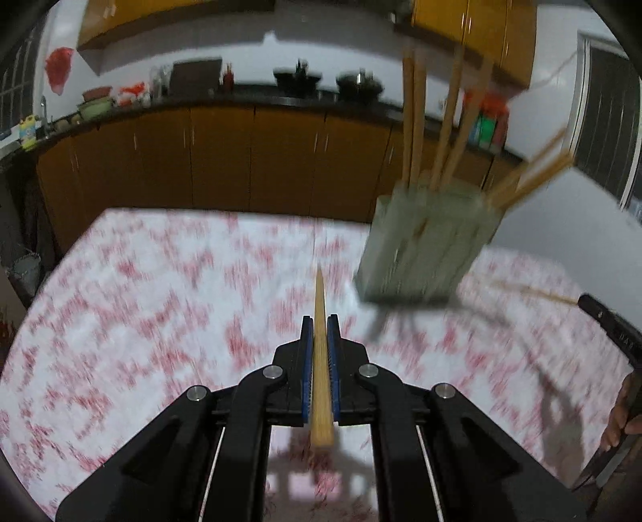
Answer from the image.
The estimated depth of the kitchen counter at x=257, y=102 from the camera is 1089 mm.
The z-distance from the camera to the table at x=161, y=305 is 227 mm.
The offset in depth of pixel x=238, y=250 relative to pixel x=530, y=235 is -1012 mm.
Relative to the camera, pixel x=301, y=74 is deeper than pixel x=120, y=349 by 946 mm.
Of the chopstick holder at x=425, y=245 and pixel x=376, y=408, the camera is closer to pixel x=376, y=408.
